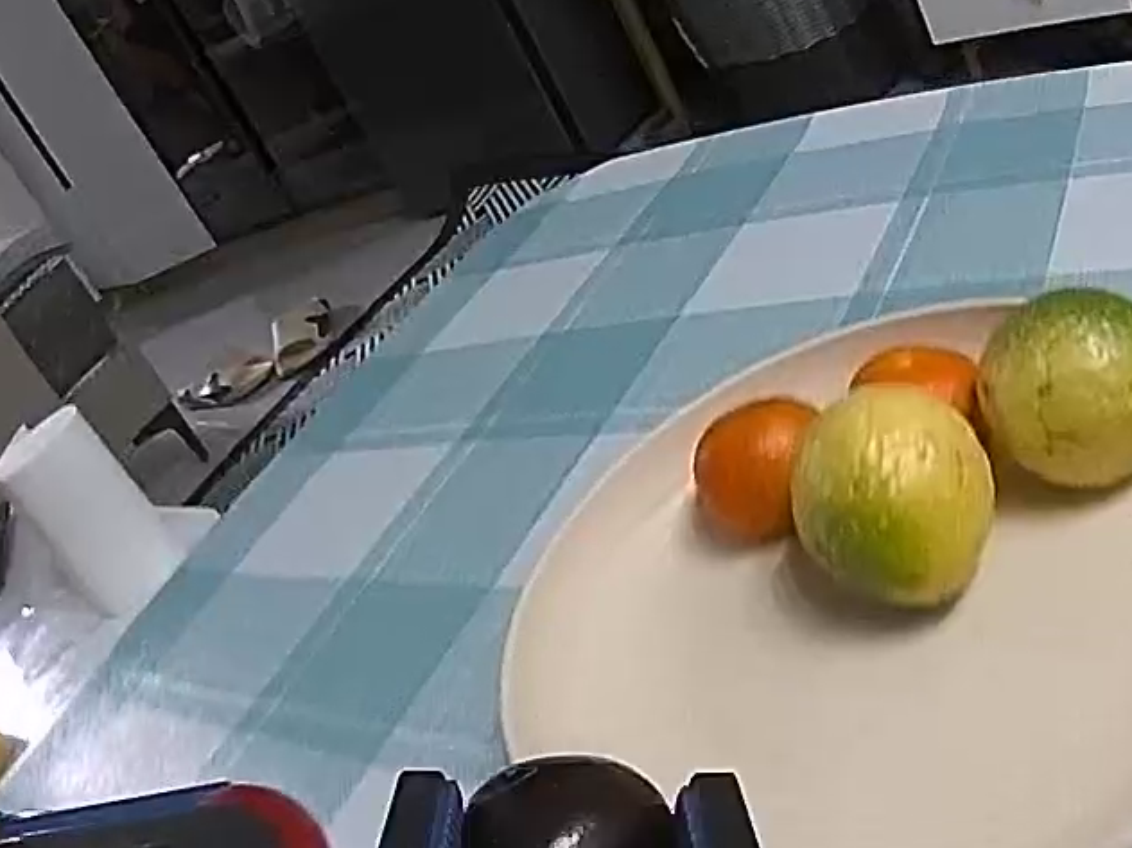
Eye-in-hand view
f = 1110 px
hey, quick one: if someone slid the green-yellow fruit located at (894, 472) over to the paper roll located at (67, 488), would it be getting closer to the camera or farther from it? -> farther
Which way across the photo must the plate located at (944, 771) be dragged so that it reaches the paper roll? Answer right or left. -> left
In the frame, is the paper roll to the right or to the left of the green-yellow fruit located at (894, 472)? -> left
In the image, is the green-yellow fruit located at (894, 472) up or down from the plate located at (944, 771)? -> up
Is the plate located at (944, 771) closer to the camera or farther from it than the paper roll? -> closer
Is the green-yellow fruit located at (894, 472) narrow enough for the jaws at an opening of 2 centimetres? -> nope
